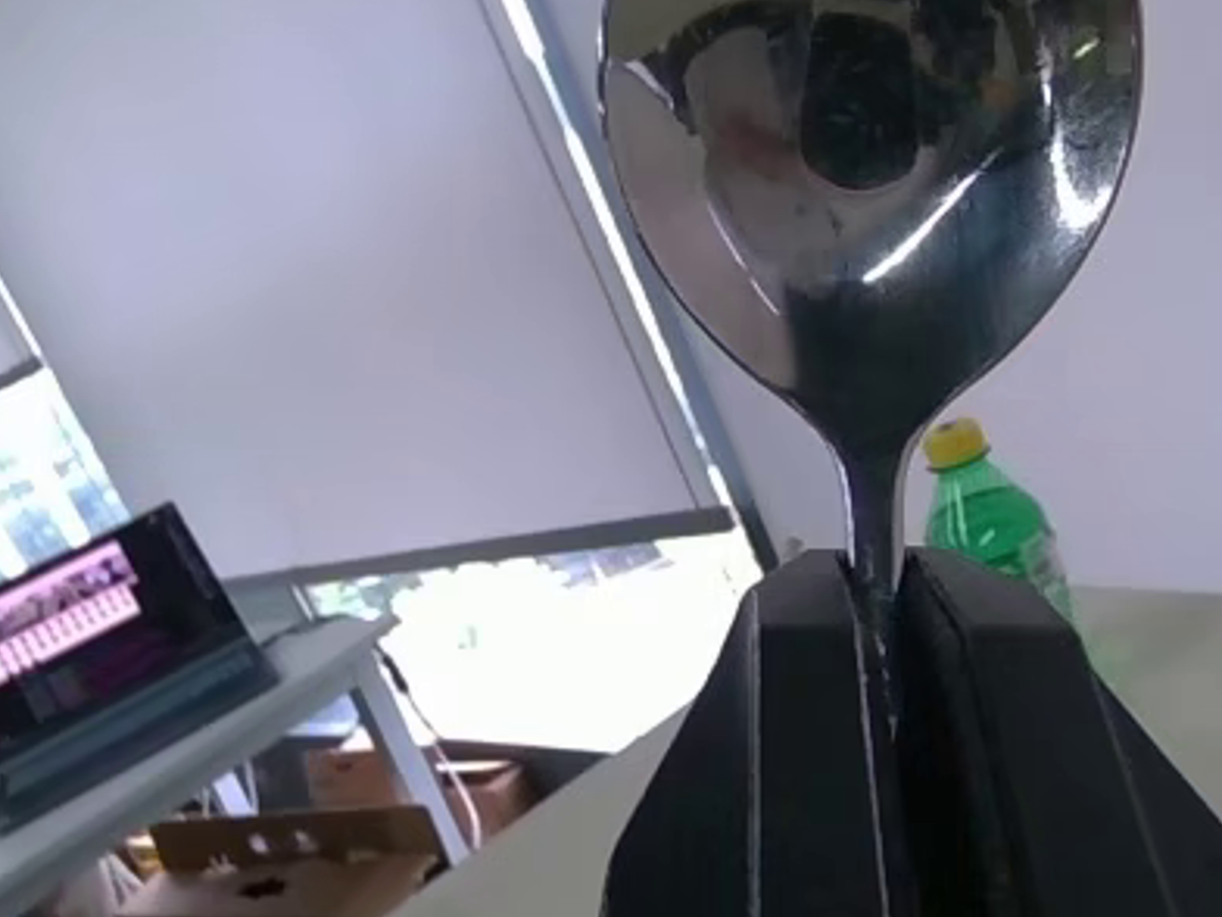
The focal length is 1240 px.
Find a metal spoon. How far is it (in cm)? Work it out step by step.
Pixel: (871, 79)
Endpoints: (607, 26), (1070, 276)
Size in the image = √((1070 - 607)² + (276 - 26)²) = 526 px
Real size ≈ 4.7 cm
Distance = focal length · real size / size in the image = 1240 · 4.7 / 526 = 11.1 cm
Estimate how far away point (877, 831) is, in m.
0.06
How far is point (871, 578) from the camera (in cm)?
10.3
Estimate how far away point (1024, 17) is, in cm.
10.4
